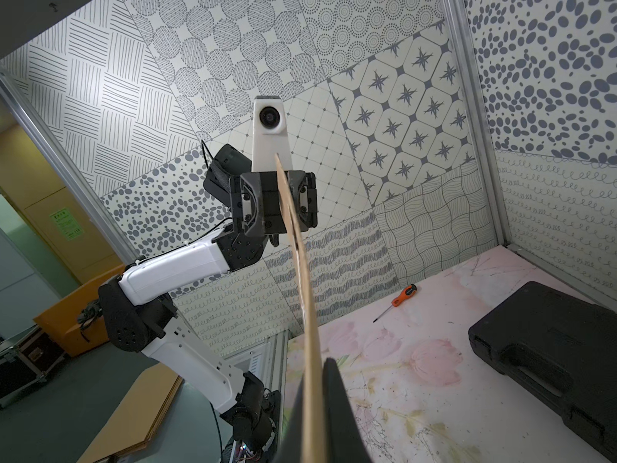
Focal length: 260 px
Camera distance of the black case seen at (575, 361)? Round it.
38cm

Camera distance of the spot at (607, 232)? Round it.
46cm

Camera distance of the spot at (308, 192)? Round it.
31cm

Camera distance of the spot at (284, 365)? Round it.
75cm

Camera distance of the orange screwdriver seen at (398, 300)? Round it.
74cm

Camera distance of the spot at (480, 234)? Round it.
78cm

